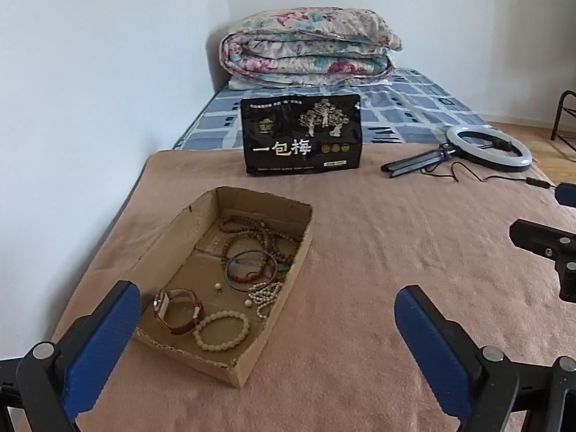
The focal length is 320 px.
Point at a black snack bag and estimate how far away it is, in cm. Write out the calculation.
Location: (290, 133)
Endpoints: (243, 138), (361, 129)
Size in the image = sqrt((361 - 243)**2 + (138 - 129)**2) = 118 px
True size ~ 22.8 cm
Depth = focal length * true size / size in the image = 320 * 22.8 / 118 = 61.8 cm
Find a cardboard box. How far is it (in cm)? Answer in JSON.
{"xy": [185, 258], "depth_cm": 43.2}
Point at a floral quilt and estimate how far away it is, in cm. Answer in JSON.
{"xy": [313, 44], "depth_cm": 111.8}
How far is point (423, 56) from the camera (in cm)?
149.7
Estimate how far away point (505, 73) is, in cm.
144.7
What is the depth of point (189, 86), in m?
0.96
